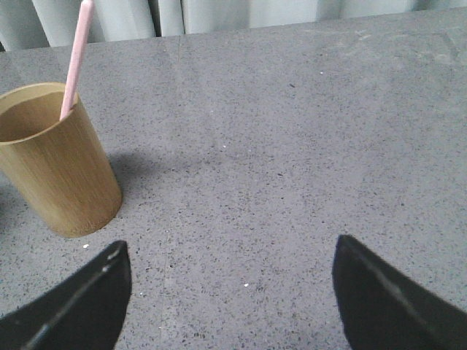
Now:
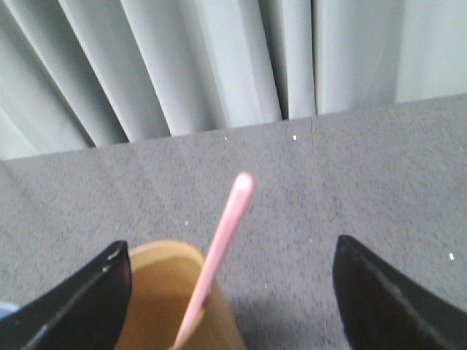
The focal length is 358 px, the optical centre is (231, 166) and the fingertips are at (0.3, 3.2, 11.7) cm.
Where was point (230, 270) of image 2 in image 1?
[104, 138]
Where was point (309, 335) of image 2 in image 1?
[160, 168]
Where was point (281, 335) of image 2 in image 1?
[140, 170]
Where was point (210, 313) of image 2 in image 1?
[76, 113]
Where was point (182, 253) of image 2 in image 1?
[57, 90]
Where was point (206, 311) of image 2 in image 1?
[73, 111]
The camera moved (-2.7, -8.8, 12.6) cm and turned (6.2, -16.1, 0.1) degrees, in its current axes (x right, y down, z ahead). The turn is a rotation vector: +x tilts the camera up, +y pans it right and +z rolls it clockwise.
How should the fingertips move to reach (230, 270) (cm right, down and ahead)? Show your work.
Same point in image 1: (104, 138)
Lens distortion: small
Corrected for the turn = (104, 138) rotated by (-6.2, 16.1, -0.1) degrees = (210, 178)
Shift in y = 178 - 270 = -92 px
Pixels from centre = 178 - 166 = 12 px
Depth = (focal length * move down - pixels from centre * move ahead) / shift = (358 * (-8.8) - 12 * 12.6) / (-92) = (-3150.4 - 151.2) / (-92) = -3301.6 / (-92) = 35.9 cm
Right of the camera = (x - centre x) * depth / focal length = (230 - 231) * 35.9 / 358 = -0.1 cm
Down from the camera = (y - centre y) * depth / focal length = (270 - 166) * 35.9 / 358 = 10.4 cm
Offset = (right, down, depth) - fingertips = (-0.1, 10.4, 35.9) - (0.3, 3.2, 11.7) = (-0.4, 7.2, 24.2) cm
Would closing now pinch that exact spot? no
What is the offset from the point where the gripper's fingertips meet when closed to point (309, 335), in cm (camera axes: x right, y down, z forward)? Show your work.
Same point in image 1: (160, 168)
Lens distortion: small
Corrected for the turn = (160, 168) rotated by (-6.2, 16.1, -0.1) degrees = (262, 207)
Shift in y = 207 - 335 = -128 px
Pixels from centre = 207 - 166 = 41 px
Depth = (focal length * move down - pixels from centre * move ahead) / shift = (358 * (-8.8) - 41 * 12.6) / (-128) = (-3150.4 - 516.6) / (-128) = -3667 / (-128) = 28.6 cm
Right of the camera: about 6.2 cm
Down from the camera: about 13.4 cm
Offset = (right, down, depth) - fingertips = (6.2, 13.4, 28.6) - (0.3, 3.2, 11.7) = (5.9, 10.2, 16.9) cm
Would closing now pinch that exact spot? no
